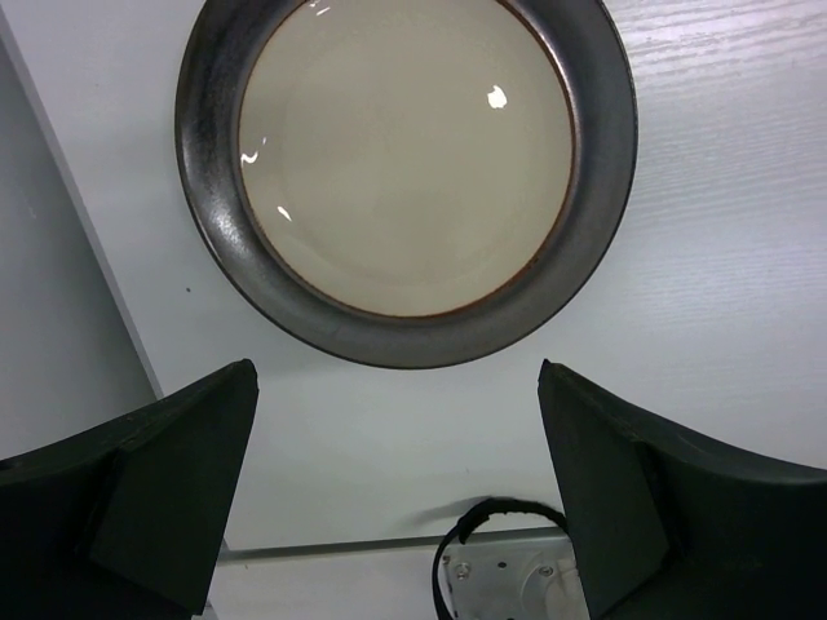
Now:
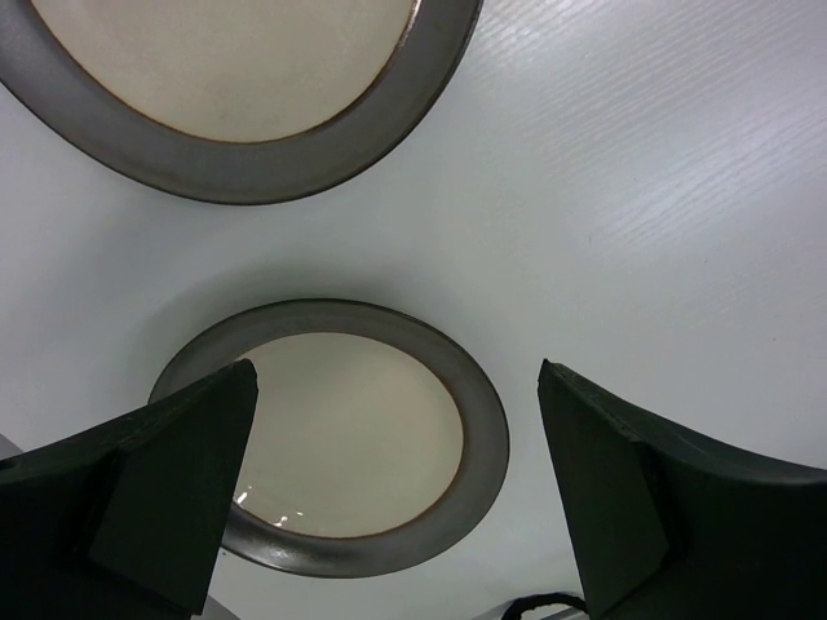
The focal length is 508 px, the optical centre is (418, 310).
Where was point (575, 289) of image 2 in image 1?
[760, 81]
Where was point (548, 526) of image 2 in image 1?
hidden
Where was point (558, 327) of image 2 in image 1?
[718, 126]
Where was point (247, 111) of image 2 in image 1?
out of view
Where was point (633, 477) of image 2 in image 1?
on the gripper
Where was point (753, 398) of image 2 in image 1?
out of view
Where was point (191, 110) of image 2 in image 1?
out of view
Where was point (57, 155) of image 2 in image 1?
out of view
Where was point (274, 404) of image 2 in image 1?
[353, 88]
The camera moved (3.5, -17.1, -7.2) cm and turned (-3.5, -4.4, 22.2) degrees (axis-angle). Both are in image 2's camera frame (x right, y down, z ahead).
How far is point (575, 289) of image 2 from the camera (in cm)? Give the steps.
In image 1: (760, 81)
Lens distortion: small
Corrected for the turn = (760, 81) rotated by (3.5, 4.4, -22.2) degrees = (702, -102)
Parallax in y = -102 - 289 = -391 px
Pixels from centre = -102 - 310 = -412 px
Depth = (focal length · move down - pixels from centre · move ahead) / parallax = (508 · (-17.1) - (-412) · (-7.2)) / (-391) = (-8686.8 - 2966.4) / (-391) = -11653.2 / (-391) = 29.8 cm
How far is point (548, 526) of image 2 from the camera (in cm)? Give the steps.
In image 1: hidden, so can't triangulate
Depth by eye ≈ 38.4 cm
